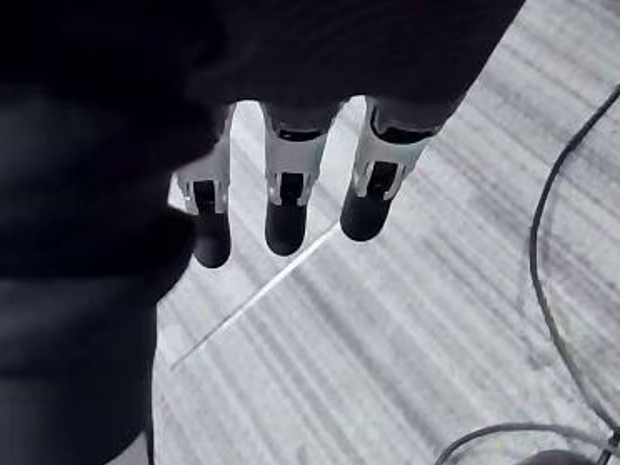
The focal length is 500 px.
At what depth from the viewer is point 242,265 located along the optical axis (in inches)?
23.36

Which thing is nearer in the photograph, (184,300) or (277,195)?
(277,195)

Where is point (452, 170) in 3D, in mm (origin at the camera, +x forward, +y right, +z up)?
(540, 142, 60)

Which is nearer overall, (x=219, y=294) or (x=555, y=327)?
(x=555, y=327)

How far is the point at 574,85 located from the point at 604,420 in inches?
12.17

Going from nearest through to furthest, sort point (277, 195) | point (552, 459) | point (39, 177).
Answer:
point (39, 177) → point (277, 195) → point (552, 459)

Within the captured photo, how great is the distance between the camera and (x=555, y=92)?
20.86 inches

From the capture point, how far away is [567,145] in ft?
1.677

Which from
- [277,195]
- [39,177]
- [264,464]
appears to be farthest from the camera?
[264,464]

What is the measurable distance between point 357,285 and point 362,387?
10.6 centimetres

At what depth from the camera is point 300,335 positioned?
21.09 inches

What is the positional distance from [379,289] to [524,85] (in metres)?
0.243

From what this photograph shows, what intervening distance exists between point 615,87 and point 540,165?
0.308 feet

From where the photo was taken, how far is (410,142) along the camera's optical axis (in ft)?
0.476

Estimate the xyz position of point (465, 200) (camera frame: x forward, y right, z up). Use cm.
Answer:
(52.6, 15.3, 2.9)

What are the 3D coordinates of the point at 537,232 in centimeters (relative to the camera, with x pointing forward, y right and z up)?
(49.4, 20.9, -0.2)

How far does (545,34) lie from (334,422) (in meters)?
0.437

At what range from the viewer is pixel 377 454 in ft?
1.536

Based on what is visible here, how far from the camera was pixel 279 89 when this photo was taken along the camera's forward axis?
0.081 metres

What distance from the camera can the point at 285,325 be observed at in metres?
0.546

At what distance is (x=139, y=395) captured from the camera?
6.0 cm

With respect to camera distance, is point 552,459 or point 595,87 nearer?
point 552,459

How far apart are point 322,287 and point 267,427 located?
0.162 metres
